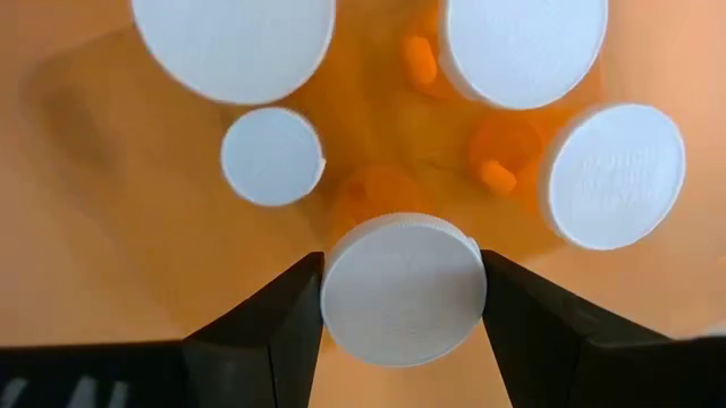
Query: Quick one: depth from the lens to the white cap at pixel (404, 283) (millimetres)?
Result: 94
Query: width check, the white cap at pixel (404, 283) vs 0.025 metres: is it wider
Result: Yes.
